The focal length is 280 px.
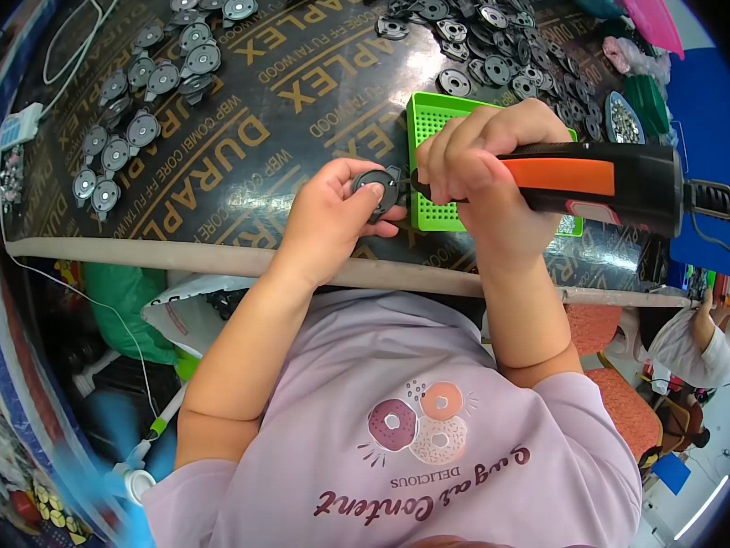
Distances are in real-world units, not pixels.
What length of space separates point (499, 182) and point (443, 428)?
189 mm

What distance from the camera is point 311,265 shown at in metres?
0.219

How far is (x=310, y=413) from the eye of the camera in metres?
0.215

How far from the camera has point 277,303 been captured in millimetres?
223

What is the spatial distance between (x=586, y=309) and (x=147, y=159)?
3.768ft

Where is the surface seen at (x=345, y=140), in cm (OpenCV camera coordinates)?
(-2.0, -14.4, 27.8)

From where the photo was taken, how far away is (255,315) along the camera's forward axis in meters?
0.228

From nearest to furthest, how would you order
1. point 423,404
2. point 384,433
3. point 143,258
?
point 384,433 < point 423,404 < point 143,258

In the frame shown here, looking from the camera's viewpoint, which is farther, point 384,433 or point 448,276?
point 448,276

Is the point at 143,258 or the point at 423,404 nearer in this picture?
the point at 423,404

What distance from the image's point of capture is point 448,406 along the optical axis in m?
0.209

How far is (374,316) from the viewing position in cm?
33.3

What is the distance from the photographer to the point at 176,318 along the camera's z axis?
1.748 ft

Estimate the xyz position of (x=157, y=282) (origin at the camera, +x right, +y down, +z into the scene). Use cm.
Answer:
(-78.9, 2.9, 85.7)

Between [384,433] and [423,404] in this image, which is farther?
[423,404]

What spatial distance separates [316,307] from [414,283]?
15.1cm

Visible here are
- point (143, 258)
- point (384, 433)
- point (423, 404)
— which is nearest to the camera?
point (384, 433)

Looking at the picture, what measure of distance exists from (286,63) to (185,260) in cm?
25.7

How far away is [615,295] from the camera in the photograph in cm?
36.4

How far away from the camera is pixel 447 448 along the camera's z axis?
0.185 metres

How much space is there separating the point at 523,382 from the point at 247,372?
0.300m

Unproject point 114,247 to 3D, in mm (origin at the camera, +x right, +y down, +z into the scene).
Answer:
(-322, -36, 253)

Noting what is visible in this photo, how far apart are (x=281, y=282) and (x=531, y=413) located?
23.5cm
